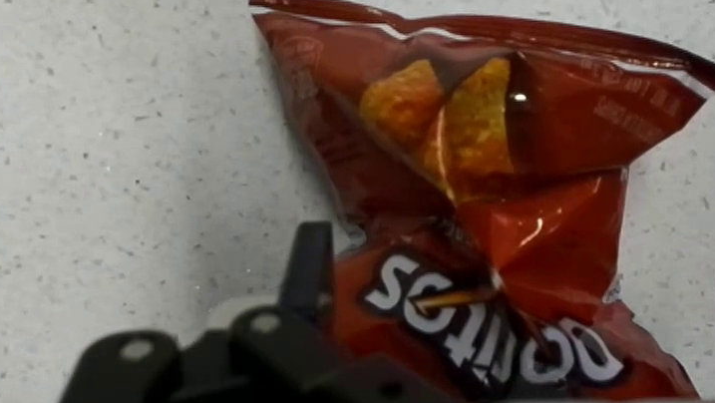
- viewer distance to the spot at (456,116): 18.1 cm
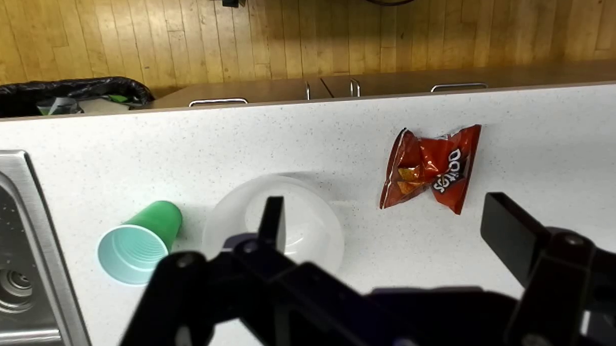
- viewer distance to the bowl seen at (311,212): 60.1 cm
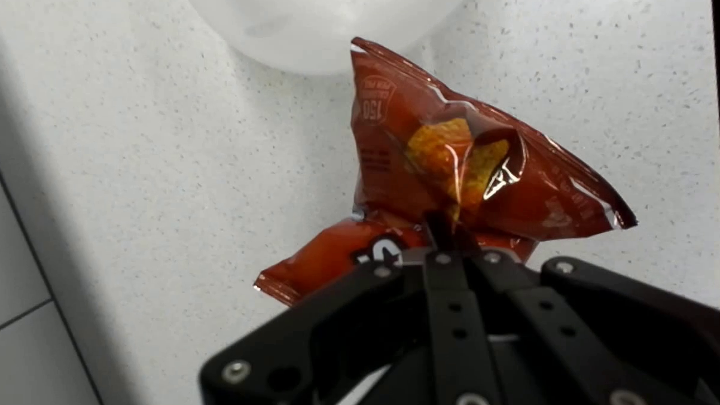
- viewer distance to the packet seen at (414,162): 15.5 cm
